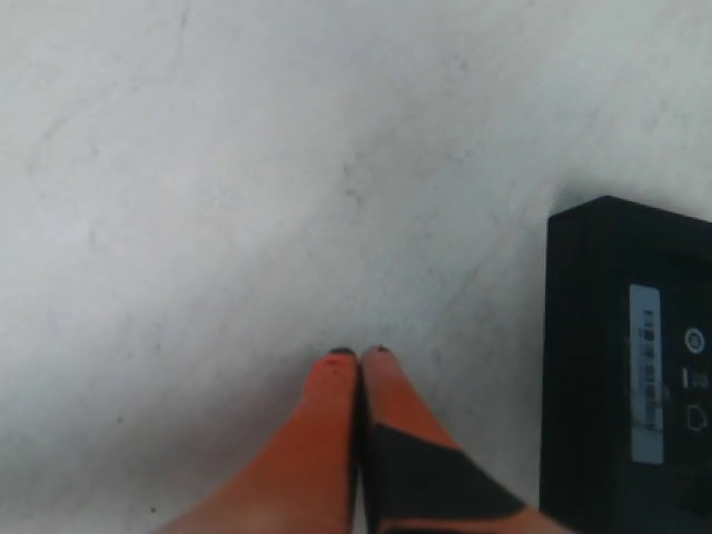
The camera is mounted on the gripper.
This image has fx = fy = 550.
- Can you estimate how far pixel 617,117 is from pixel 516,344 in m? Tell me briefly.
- As the crow flies, pixel 516,344 to pixel 617,117 is 0.080 metres.
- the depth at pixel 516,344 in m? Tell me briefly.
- Pixel 516,344 lies at roughly 0.140 metres from the camera.
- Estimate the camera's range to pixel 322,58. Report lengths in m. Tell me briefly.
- The distance from the camera to pixel 322,58 is 0.139 metres.
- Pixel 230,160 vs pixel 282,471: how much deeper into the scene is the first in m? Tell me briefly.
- Compared with pixel 282,471, pixel 230,160 is farther from the lens by 0.055 metres.
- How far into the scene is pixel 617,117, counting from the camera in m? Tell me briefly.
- Pixel 617,117 sits 0.168 metres from the camera.
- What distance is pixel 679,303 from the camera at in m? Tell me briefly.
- From the viewpoint of this photo, pixel 679,303 is 0.130 metres away.
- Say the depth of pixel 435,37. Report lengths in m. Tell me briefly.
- Measured from the camera, pixel 435,37 is 0.152 metres away.
